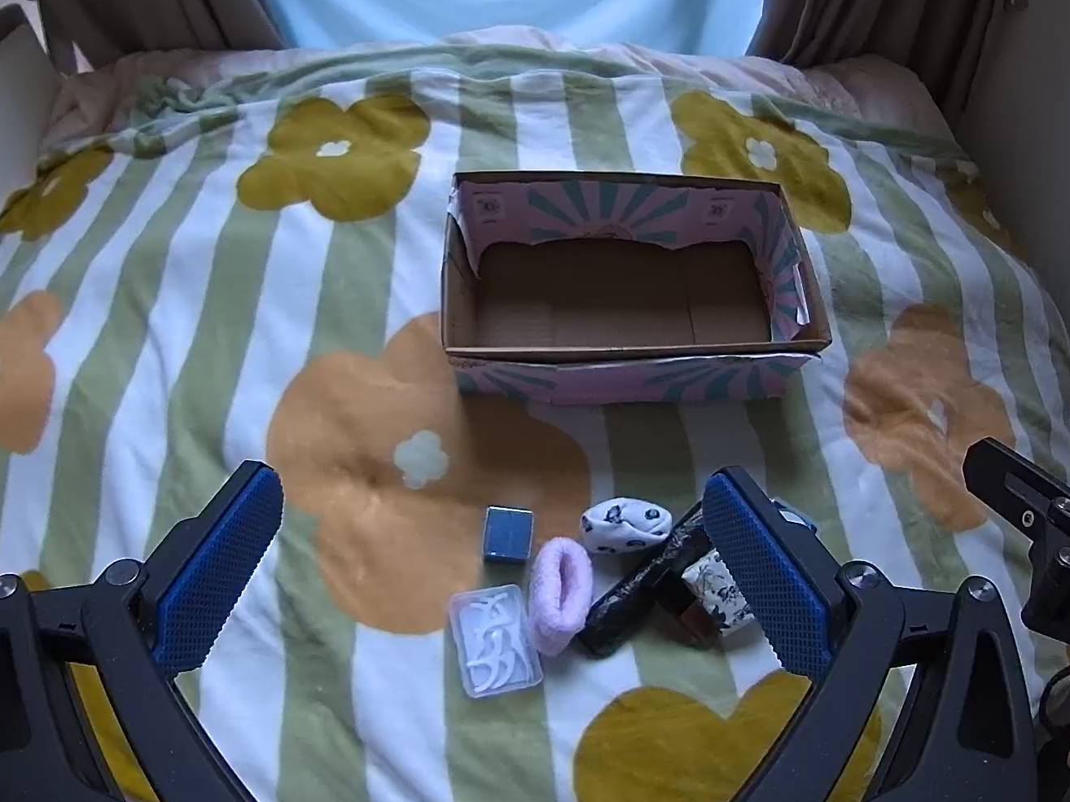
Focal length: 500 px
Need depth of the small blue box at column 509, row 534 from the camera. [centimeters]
34.0
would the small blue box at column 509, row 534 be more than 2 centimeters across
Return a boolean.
True
